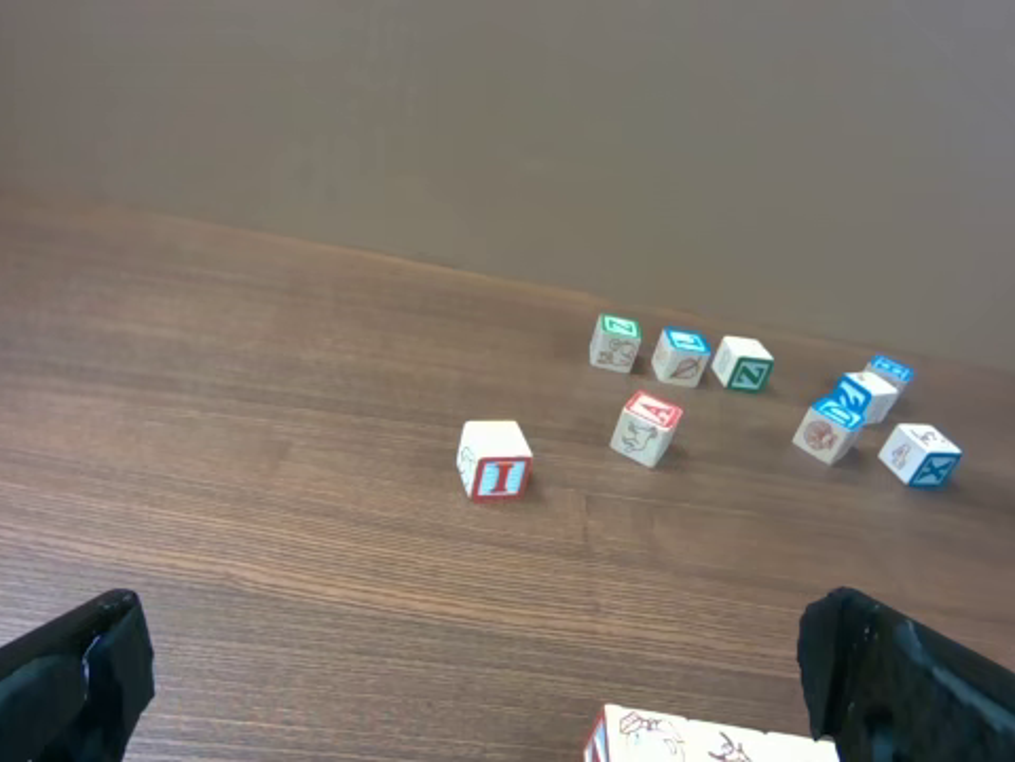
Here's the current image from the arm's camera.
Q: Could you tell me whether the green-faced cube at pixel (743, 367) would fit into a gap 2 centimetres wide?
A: No.
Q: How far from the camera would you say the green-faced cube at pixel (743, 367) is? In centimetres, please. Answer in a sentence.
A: The distance from the camera to the green-faced cube at pixel (743, 367) is 51.2 centimetres.
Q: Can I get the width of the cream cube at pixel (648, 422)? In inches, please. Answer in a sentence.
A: The cream cube at pixel (648, 422) is roughly 1.3 inches across.
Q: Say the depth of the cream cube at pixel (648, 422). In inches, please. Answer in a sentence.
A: The cream cube at pixel (648, 422) has a depth from the camera of 16.0 inches.
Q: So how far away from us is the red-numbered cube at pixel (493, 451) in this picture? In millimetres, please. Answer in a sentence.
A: From the viewpoint of this photo, the red-numbered cube at pixel (493, 451) is 350 millimetres away.
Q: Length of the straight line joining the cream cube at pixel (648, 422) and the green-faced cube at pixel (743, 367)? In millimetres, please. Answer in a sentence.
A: The Euclidean distance from the cream cube at pixel (648, 422) to the green-faced cube at pixel (743, 367) measures 148 millimetres.
